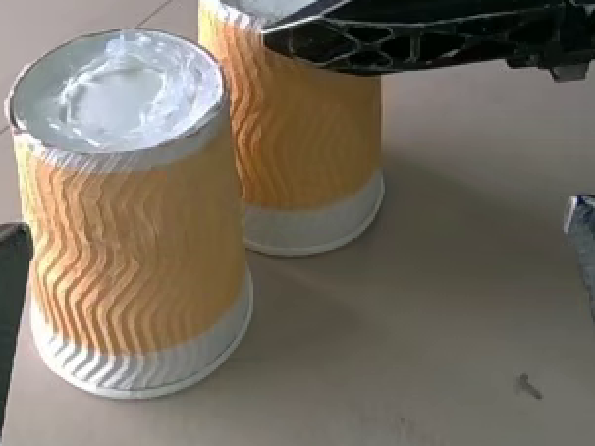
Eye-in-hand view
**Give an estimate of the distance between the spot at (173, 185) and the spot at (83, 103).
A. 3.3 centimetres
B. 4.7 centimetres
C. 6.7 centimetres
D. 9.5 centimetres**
A

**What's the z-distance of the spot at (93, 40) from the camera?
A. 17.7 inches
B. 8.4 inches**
B

